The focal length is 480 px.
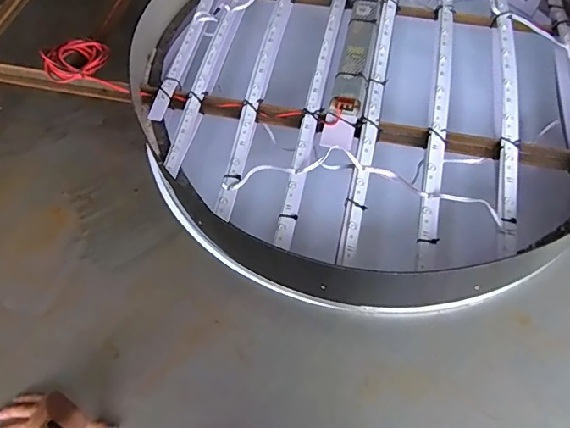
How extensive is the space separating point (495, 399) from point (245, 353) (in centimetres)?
36.7

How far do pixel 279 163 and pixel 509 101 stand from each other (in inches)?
16.20

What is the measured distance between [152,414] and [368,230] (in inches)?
17.49

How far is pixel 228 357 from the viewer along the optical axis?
731 mm

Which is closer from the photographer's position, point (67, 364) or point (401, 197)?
point (67, 364)

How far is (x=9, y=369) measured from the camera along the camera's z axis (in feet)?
2.413

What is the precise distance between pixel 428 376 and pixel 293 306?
22.0 cm

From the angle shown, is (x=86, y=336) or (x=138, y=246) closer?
(x=86, y=336)

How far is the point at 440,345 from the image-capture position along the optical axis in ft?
2.389

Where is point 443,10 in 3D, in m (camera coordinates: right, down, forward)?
(0.318, -0.410, 0.953)

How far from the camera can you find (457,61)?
3.589 feet

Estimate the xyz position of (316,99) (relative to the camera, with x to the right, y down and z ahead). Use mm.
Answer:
(55, -203, 843)

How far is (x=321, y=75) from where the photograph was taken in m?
0.858

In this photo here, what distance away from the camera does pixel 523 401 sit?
27.72 inches

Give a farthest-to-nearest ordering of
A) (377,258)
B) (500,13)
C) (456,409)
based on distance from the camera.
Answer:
(500,13) → (377,258) → (456,409)

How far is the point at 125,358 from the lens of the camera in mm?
740

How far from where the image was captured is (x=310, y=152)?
0.805 metres

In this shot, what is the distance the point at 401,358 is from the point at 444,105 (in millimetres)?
423

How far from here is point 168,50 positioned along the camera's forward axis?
3.161ft

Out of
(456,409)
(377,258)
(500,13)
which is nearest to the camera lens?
(456,409)

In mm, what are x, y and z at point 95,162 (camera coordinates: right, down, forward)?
(-369, -101, 925)

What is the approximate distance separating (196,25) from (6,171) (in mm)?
470

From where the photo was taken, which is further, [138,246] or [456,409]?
[138,246]
